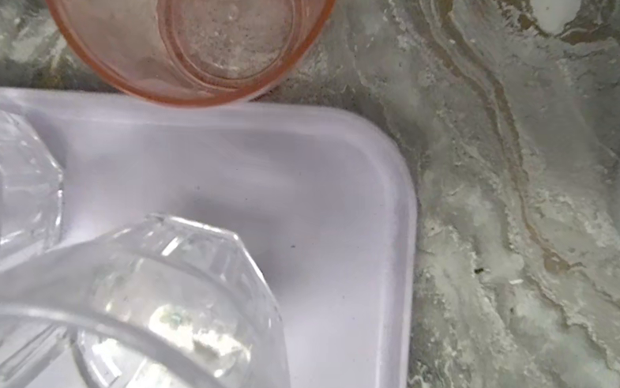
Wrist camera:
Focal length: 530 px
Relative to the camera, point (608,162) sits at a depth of 20 centimetres.
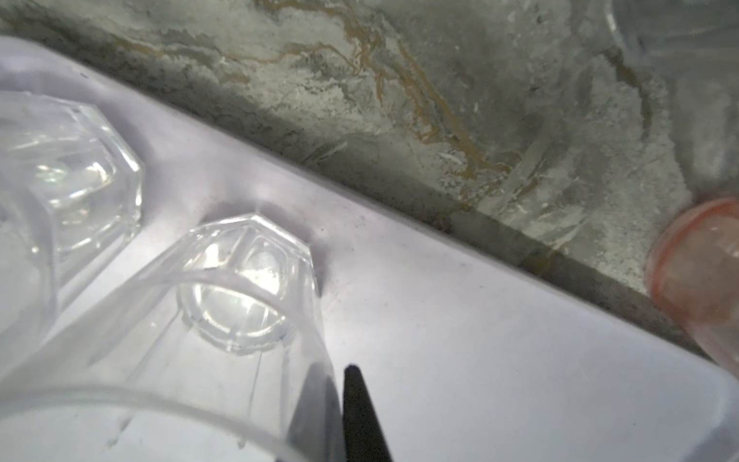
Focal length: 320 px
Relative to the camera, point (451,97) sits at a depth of 12 centimetres.
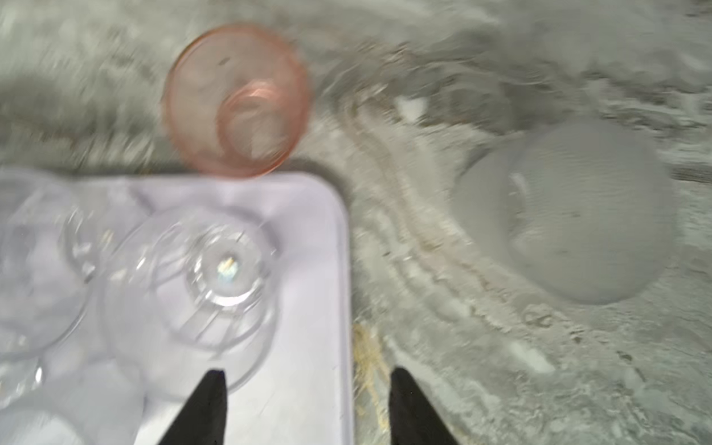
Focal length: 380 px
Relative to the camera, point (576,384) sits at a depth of 29 centimetres.
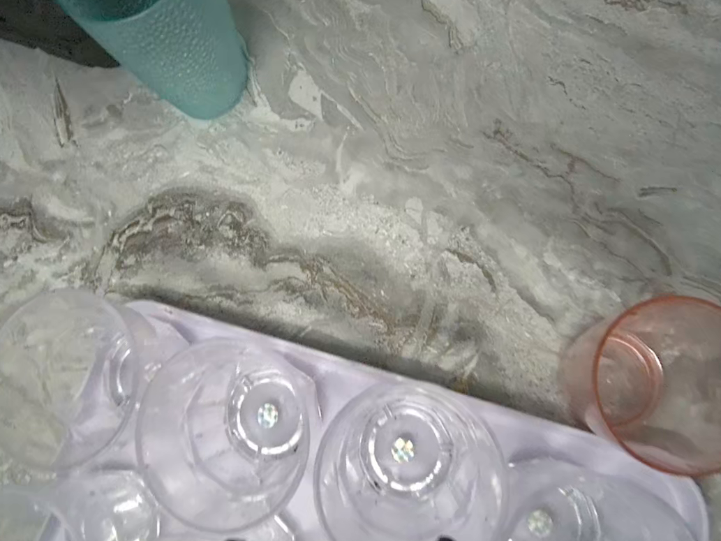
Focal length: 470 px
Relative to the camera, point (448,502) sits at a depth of 27 centimetres.
